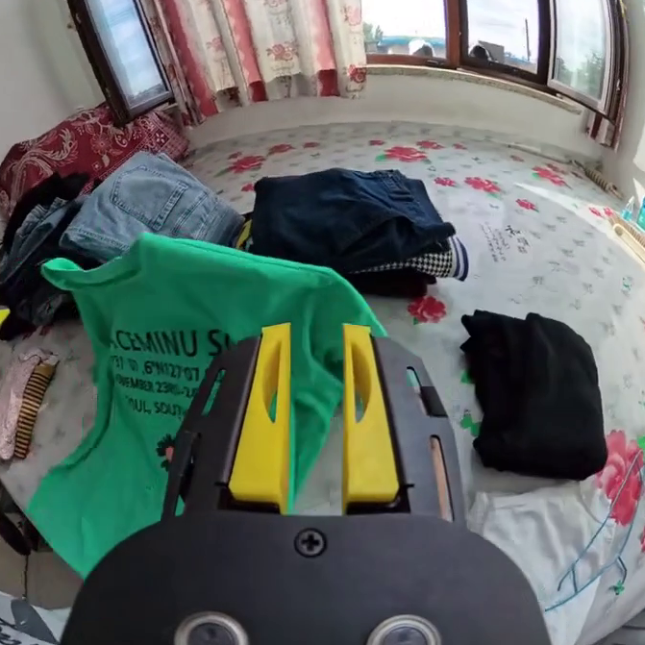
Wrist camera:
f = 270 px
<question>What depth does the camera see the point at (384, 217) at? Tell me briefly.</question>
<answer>Estimated at 452 mm.</answer>
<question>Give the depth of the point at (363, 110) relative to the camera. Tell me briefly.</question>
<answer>About 1250 mm.</answer>
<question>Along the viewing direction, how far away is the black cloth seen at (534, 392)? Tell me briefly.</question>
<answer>About 349 mm.</answer>
